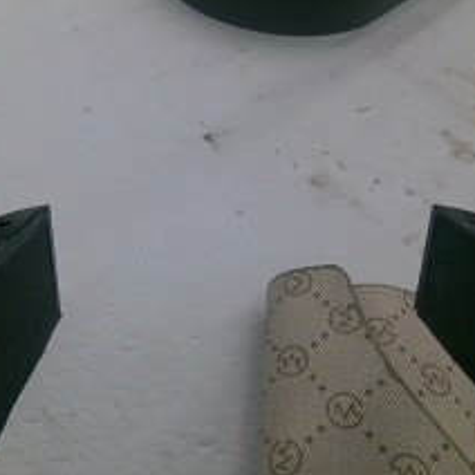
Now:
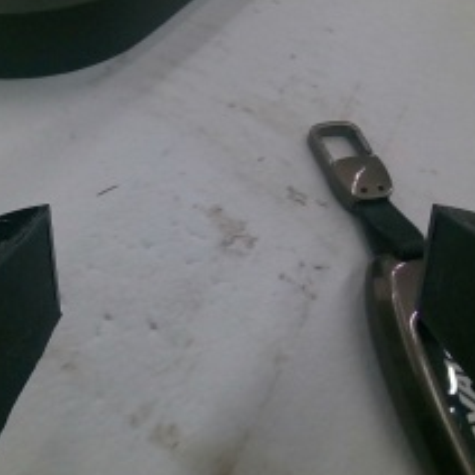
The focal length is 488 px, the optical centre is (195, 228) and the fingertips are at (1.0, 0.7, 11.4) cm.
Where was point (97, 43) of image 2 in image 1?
[343, 17]
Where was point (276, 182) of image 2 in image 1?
out of view
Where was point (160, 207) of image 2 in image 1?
[404, 125]
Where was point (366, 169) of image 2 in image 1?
out of view
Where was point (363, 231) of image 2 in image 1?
out of view
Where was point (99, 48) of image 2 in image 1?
[344, 21]
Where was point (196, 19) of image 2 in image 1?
[411, 12]
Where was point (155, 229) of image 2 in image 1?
[402, 137]
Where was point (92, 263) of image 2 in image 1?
[361, 149]
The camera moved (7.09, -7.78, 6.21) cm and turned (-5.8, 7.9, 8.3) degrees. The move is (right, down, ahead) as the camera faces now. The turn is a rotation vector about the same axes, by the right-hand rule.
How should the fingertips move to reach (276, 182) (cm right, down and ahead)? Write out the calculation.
Match in image 1: out of view, so can't triangulate
Depth ≈ 18.8 cm
Right of the camera = (x - centre x) × depth / focal length = (276 - 195) × 18.8 / 488 = 3.1 cm
Down from the camera = (y - centre y) × depth / focal length = (182 - 228) × 18.8 / 488 = -1.8 cm
Offset = (right, down, depth) - fingertips = (3.1, -1.8, 18.8) - (1.0, 0.7, 11.4) = (2.1, -2.5, 7.4) cm
Between the fingers? no
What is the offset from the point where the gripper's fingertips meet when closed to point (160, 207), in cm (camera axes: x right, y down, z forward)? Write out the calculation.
Match in image 1: (404, 125)
Lens distortion: small
Corrected for the turn = (404, 125) rotated by (5.8, -7.9, -8.3) degrees = (313, 54)
Disparity in x = 313 - 160 = 153 px
Pixels from centre = 313 - 195 = 118 px
Depth = (focal length × move right - pixels from centre × move ahead) / disparity = (488 × 7.09 - 118 × 6.21) / 153 = (3459.92 - 732.78) / 153 = 2727.14 / 153 = 17.8 cm
Right of the camera = (x - centre x) × depth / focal length = (160 - 195) × 17.8 / 488 = -1.3 cm
Down from the camera = (y - centre y) × depth / focal length = (207 - 228) × 17.8 / 488 = -0.8 cm
Offset = (right, down, depth) - fingertips = (-1.3, -0.8, 17.8) - (1.0, 0.7, 11.4) = (-2.3, -1.5, 6.4) cm
Between the fingers? no
